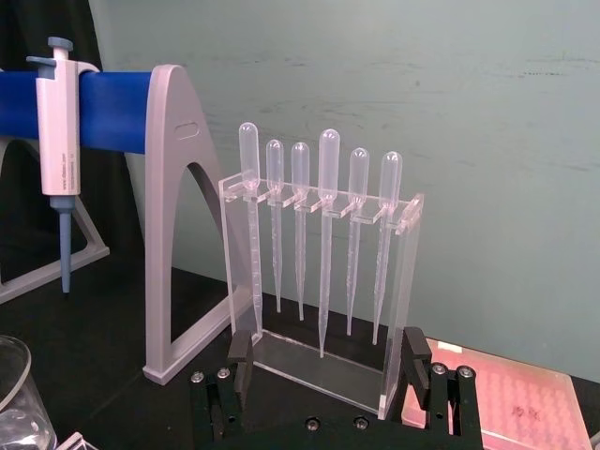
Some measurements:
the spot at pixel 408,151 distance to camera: 0.620 m
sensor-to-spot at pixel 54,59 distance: 0.316 m
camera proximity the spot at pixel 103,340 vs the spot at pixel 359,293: The spot at pixel 103,340
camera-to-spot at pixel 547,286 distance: 0.612 m
